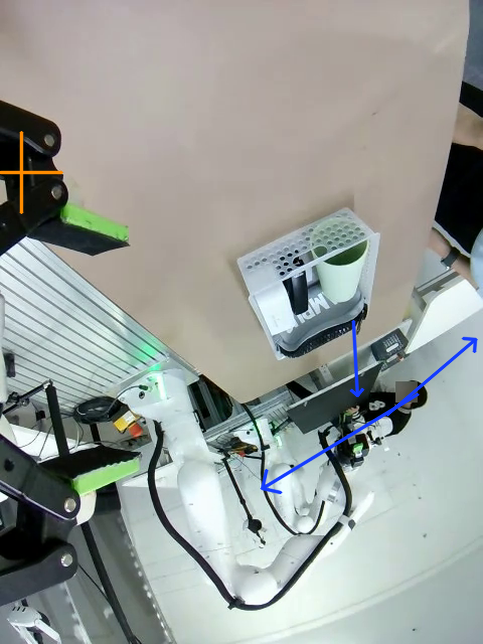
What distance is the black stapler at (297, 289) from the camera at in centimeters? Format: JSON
{"value_cm": 57.1}
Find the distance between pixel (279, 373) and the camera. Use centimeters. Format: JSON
{"value_cm": 104.9}
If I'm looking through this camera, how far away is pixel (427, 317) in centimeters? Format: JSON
{"value_cm": 124.0}
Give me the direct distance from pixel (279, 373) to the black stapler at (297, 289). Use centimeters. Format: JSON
{"value_cm": 52.0}
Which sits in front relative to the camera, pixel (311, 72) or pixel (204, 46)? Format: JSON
{"value": "pixel (204, 46)"}
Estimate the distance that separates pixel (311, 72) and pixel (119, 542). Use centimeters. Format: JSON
{"value_cm": 356.1}
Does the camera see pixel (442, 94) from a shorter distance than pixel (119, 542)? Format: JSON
{"value": true}
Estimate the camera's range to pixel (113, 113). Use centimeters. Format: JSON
{"value_cm": 28.7}
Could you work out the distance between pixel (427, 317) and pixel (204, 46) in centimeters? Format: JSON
{"value_cm": 125.0}
